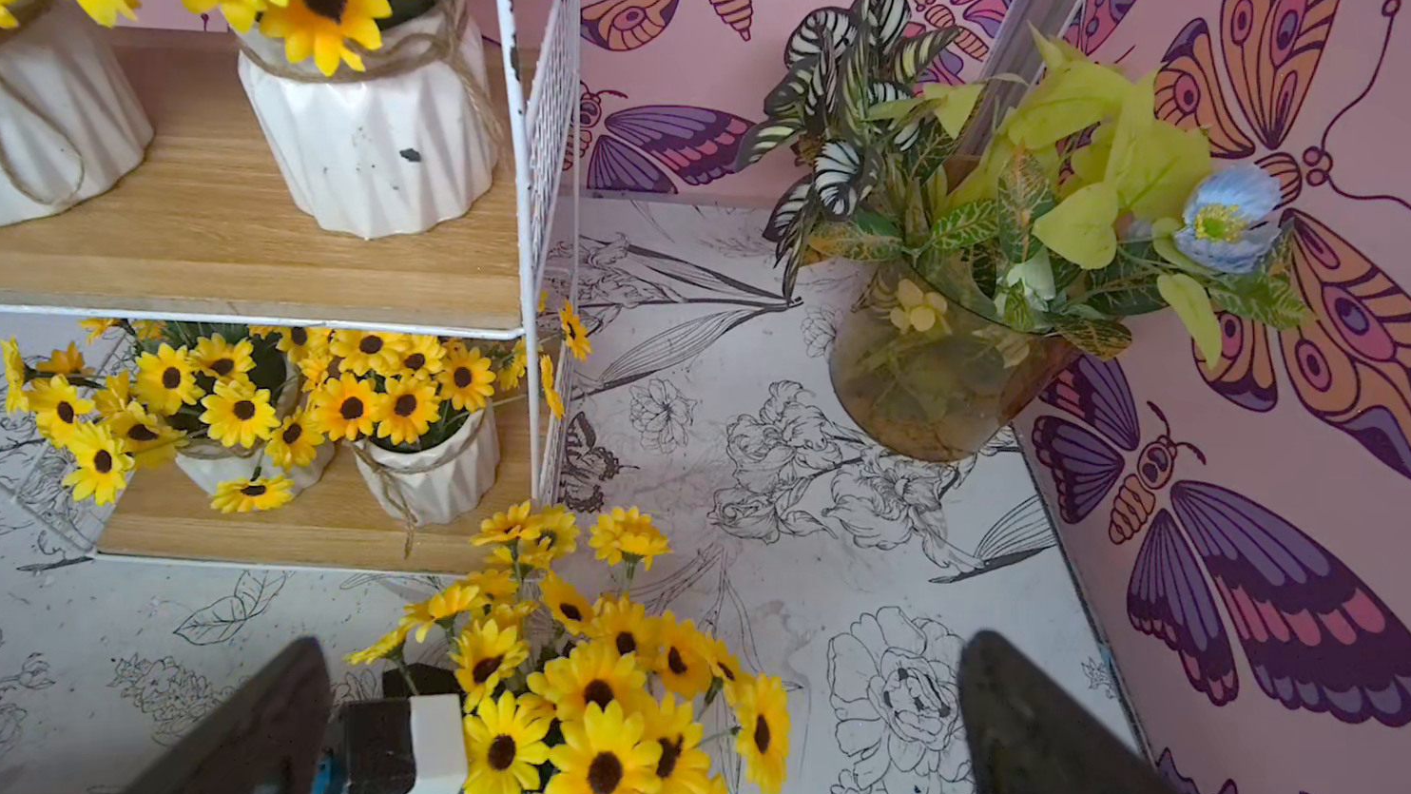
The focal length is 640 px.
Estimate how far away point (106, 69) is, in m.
0.269
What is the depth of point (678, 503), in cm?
47.5
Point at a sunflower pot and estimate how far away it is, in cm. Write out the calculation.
Pixel: (384, 139)
Endpoints: (268, 143), (489, 105)
Size in the image = sqrt((489 - 268)^2 + (143 - 105)^2) = 224 px
True size ≈ 8.2 cm
Depth = focal length * true size / size in the image = 640 * 8.2 / 224 = 23.4 cm
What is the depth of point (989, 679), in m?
0.089
